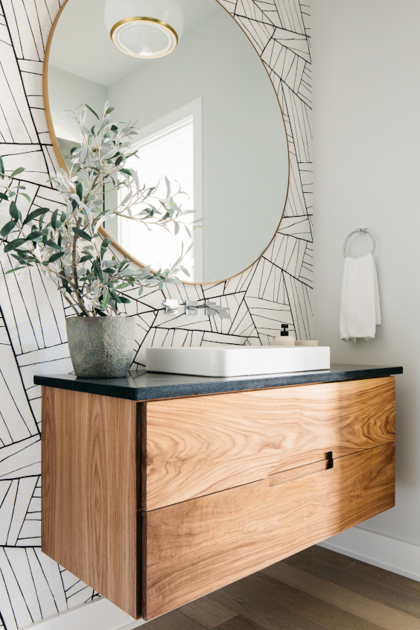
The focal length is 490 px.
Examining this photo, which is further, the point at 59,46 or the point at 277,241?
the point at 277,241

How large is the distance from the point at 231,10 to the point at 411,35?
0.76 m

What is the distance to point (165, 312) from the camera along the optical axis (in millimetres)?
1738

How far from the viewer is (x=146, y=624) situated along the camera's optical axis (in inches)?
65.6

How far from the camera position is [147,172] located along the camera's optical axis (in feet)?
5.57

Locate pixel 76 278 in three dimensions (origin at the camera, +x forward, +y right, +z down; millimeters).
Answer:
(1328, -360, -98)

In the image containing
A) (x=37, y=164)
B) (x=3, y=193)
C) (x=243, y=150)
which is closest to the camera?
(x=3, y=193)

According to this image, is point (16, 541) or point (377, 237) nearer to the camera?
point (16, 541)

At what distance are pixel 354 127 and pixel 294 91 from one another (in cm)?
35

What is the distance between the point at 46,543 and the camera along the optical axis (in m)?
1.40

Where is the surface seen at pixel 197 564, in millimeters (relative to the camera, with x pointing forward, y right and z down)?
(1171, -28, 581)

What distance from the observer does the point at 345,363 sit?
2.17 m

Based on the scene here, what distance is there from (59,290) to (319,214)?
1.41 meters

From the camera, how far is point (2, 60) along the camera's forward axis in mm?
1391

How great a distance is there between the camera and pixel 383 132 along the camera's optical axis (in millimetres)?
2058

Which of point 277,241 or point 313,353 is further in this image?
point 277,241

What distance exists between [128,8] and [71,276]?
98 centimetres

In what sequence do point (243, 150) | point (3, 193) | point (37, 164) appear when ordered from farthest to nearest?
point (243, 150)
point (37, 164)
point (3, 193)

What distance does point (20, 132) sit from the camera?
56.2 inches

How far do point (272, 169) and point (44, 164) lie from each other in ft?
3.42

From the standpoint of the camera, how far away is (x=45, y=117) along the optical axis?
1.48 m

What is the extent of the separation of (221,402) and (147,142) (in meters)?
0.99

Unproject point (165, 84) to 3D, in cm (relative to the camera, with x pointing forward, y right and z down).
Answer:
(174, -16, -83)
